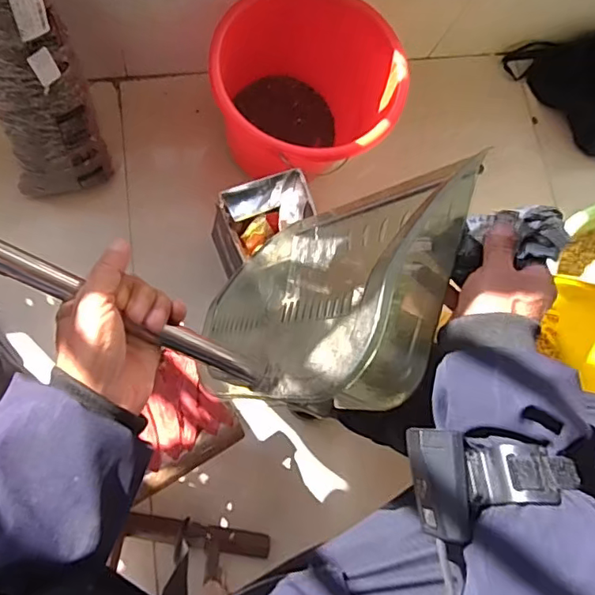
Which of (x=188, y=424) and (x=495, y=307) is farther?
(x=188, y=424)

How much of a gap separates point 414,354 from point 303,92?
62.9 cm

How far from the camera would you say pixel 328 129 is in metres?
0.934

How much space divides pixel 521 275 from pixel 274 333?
0.202m

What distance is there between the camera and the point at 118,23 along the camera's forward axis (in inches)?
29.53

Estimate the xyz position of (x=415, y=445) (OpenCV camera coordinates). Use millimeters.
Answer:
(78, 100, 395)

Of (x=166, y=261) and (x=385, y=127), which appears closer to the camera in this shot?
(x=385, y=127)

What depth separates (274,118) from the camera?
2.971 feet

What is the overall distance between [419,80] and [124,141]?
1.908ft

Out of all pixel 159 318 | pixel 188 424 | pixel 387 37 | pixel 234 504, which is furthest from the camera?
pixel 234 504

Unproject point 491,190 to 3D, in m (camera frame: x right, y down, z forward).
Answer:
(0.371, -0.218, 1.069)

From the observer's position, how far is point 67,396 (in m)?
0.313

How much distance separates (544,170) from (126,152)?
78.0cm

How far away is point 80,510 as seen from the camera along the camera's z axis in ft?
1.014

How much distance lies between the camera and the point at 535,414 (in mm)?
388

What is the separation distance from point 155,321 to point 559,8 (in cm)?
97.4

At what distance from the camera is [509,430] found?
0.386 metres

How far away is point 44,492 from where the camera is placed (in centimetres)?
30.2

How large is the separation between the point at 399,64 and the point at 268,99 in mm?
261

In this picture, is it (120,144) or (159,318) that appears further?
(120,144)

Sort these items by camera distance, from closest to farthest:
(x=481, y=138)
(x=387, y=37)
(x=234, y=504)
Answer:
(x=387, y=37) → (x=234, y=504) → (x=481, y=138)

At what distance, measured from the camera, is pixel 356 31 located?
2.459 feet

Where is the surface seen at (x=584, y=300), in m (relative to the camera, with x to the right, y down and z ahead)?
(0.380, -0.003, 0.777)
